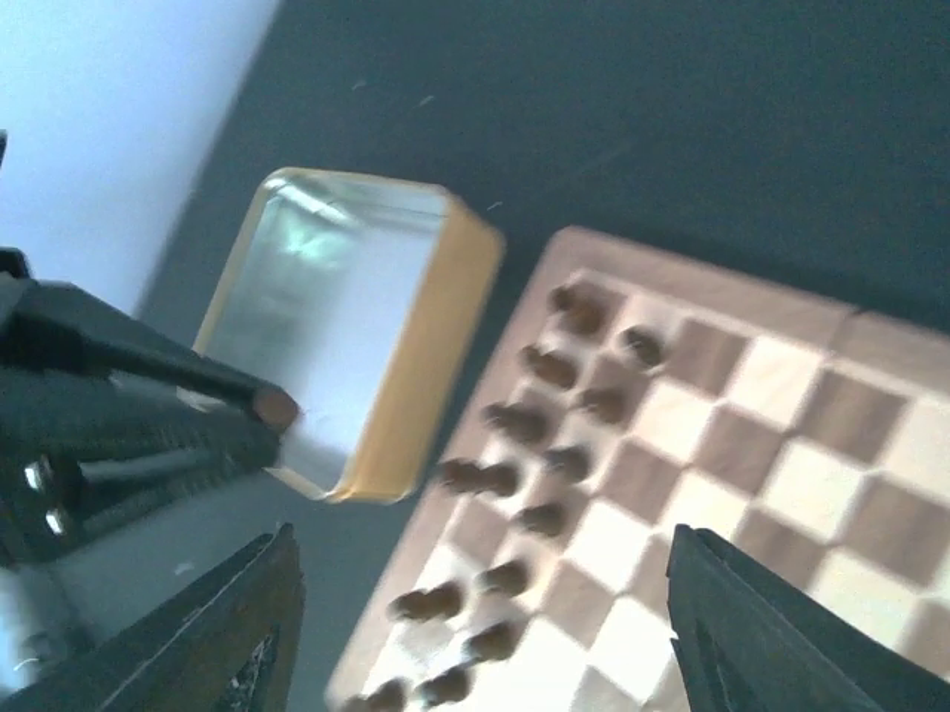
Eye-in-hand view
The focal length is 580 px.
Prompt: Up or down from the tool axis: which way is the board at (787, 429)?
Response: Down

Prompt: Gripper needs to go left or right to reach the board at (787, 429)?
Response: Right

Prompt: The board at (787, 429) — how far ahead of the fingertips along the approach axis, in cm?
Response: 12 centimeters

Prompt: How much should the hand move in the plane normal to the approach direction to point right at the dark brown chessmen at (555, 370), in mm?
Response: 35 millimeters right, then 55 millimeters down

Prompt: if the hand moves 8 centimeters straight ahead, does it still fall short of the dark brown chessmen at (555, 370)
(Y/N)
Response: Y

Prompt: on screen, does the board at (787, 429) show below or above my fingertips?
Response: Above

